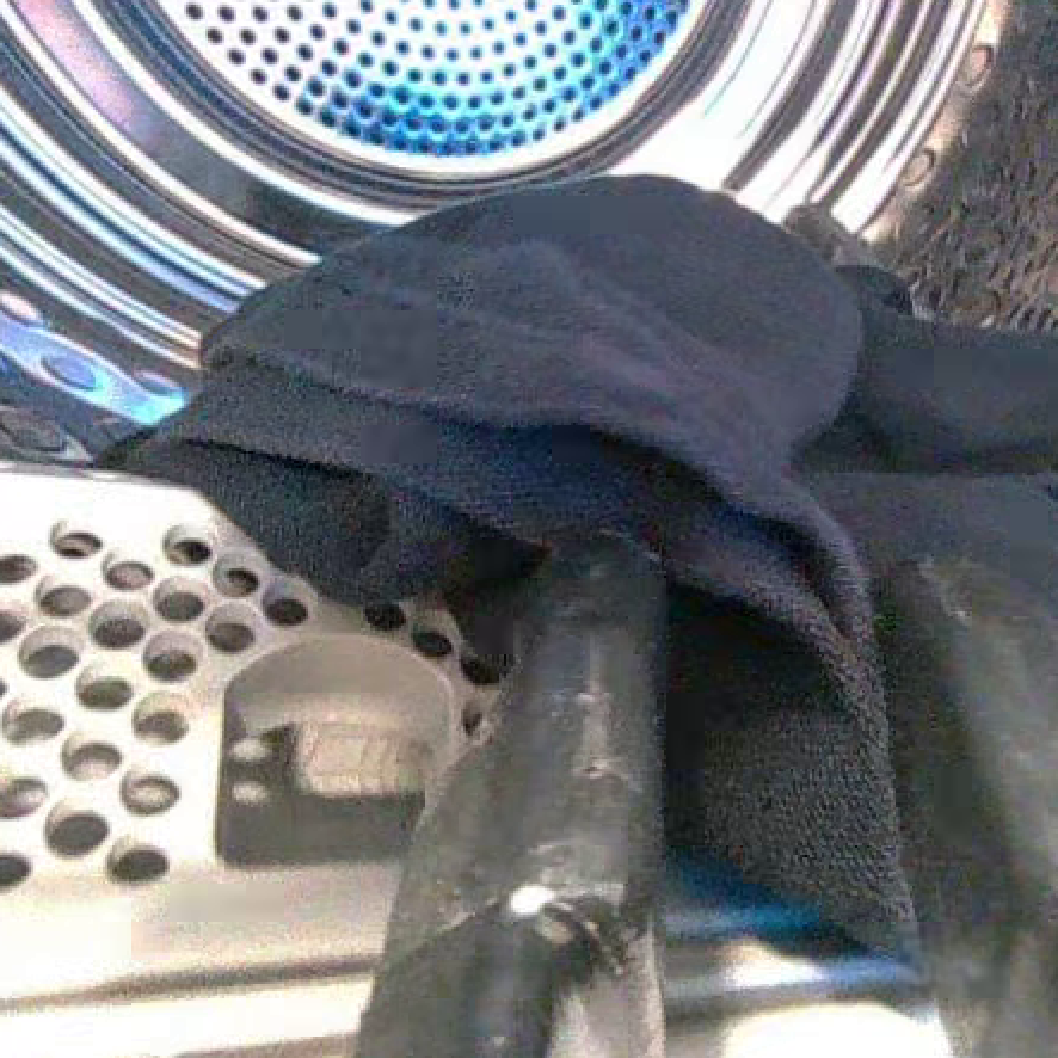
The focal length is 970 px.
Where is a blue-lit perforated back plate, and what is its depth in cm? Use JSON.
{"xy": [431, 41], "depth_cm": 54.7}
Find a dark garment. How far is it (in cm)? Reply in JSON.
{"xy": [519, 371], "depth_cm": 10.1}
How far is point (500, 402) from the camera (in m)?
0.099
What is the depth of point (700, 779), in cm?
9.8
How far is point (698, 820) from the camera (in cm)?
9.8
